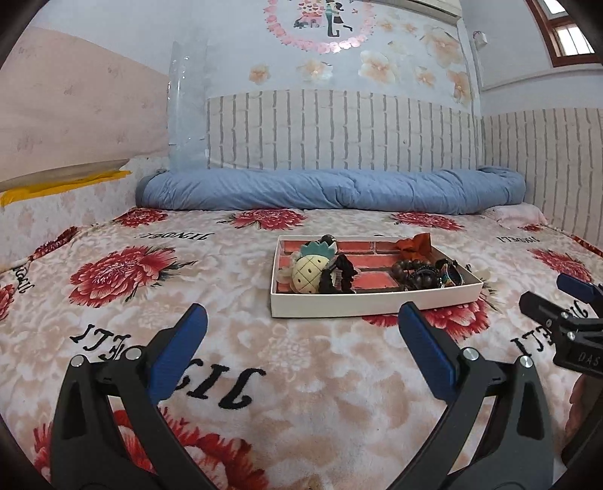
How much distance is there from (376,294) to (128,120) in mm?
1204

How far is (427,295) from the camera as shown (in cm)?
27.7

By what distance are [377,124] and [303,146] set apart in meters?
0.46

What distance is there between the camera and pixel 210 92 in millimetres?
1133

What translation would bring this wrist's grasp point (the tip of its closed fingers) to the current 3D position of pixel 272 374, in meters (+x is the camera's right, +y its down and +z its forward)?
(-0.028, 0.096, 0.067)

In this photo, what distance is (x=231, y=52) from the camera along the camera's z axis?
1044mm

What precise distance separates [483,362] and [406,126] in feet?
4.77

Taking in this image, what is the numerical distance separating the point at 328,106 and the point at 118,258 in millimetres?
1239

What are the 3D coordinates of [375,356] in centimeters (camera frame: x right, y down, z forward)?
(8.0, 12.5, 21.9)

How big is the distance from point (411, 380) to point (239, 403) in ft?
0.54

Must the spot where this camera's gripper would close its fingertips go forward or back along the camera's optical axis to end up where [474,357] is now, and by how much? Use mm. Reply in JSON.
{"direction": "back", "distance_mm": 73}

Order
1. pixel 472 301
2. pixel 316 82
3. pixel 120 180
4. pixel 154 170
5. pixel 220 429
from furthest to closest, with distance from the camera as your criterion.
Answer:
pixel 316 82
pixel 154 170
pixel 120 180
pixel 472 301
pixel 220 429

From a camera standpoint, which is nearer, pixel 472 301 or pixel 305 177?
pixel 472 301

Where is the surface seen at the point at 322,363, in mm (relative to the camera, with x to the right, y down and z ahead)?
(21, 126, 214)

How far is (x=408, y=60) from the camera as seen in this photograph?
102.6 centimetres

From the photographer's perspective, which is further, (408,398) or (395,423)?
(408,398)

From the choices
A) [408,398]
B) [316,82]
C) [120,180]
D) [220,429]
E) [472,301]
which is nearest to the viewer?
[220,429]

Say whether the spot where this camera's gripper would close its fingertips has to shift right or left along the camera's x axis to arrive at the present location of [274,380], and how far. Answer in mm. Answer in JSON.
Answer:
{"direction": "left", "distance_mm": 24}

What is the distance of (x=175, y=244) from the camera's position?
0.52 meters

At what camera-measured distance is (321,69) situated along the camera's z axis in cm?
108.9

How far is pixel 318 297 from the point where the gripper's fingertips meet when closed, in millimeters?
144

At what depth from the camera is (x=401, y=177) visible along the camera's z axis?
96.4 cm

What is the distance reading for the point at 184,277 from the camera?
371 mm

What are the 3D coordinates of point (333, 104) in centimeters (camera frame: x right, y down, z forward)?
(18.6, -76.9, 116.2)

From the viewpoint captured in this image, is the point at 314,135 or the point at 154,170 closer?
the point at 154,170

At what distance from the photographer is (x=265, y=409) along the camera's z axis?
0.16m

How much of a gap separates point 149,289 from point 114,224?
615mm
